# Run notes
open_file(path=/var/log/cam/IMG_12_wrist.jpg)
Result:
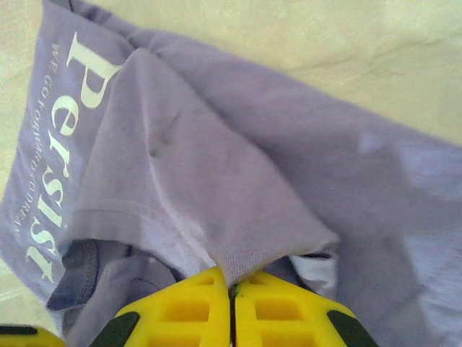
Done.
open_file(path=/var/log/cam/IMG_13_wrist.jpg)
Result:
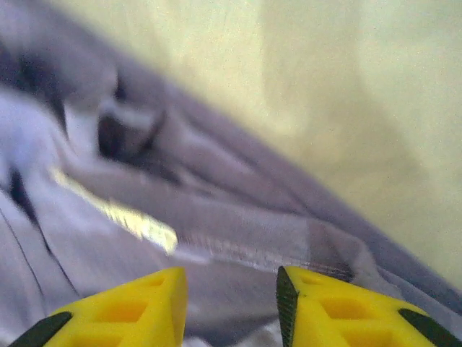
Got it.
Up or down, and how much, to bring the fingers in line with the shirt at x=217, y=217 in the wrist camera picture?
up by 3 mm
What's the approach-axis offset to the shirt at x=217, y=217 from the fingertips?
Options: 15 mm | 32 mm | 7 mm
32 mm
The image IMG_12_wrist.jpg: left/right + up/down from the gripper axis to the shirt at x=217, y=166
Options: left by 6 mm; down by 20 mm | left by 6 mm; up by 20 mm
left by 6 mm; up by 20 mm
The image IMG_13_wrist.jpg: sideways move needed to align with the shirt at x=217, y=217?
left by 6 mm
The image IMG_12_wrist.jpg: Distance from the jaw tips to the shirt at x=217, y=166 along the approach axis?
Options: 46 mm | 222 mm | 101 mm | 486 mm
46 mm
